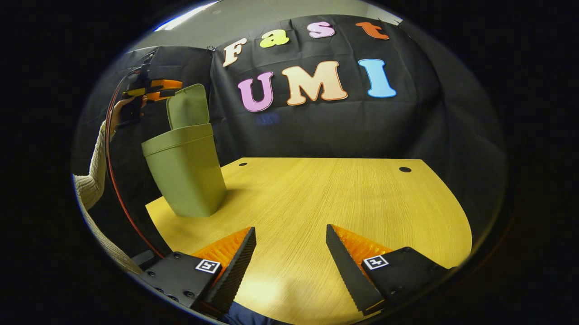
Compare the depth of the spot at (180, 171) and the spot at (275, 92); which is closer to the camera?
The spot at (180, 171).
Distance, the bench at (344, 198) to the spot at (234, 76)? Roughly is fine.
About 1.14 m.
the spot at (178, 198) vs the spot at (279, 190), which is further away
The spot at (279, 190).
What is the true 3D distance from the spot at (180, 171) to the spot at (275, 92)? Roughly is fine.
About 0.76 m.
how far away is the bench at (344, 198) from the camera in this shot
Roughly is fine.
About 0.41 m.
